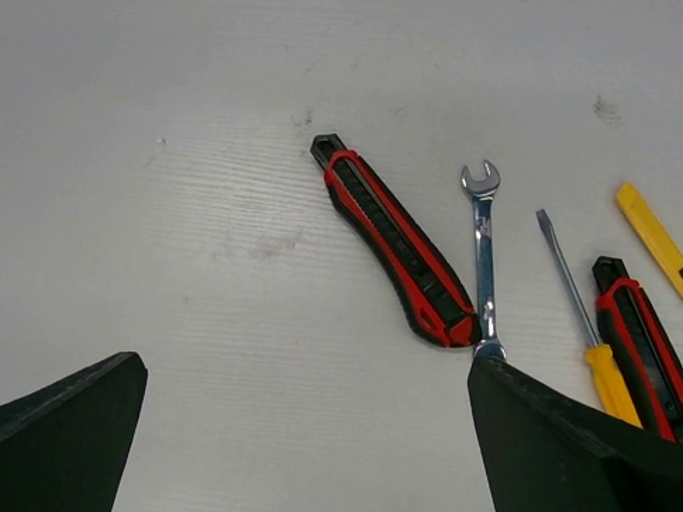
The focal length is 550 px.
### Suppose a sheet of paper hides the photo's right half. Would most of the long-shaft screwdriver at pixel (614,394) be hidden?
yes

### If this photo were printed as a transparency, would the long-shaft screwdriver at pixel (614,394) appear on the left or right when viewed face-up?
right

